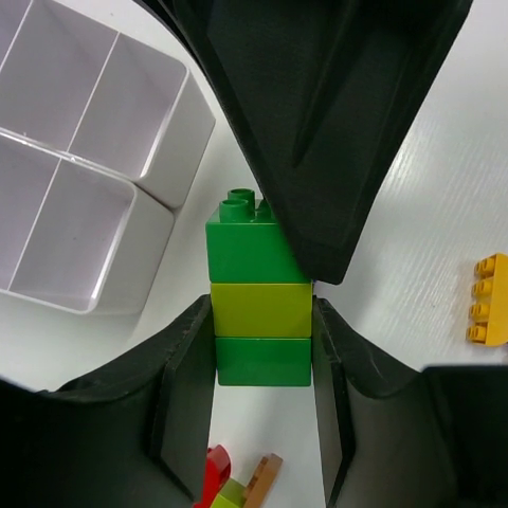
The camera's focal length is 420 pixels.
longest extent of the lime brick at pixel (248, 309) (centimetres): 3.1
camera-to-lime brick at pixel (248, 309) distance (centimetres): 13.0
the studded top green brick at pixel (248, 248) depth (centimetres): 12.3
